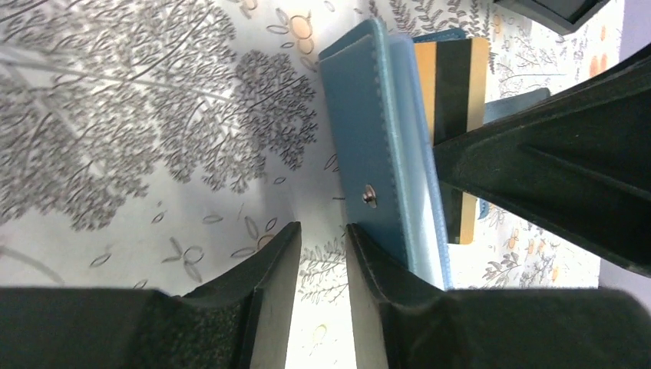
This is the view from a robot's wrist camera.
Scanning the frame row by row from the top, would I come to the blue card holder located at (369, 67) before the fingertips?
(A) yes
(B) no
(A) yes
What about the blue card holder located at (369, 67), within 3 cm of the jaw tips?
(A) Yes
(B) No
(B) No
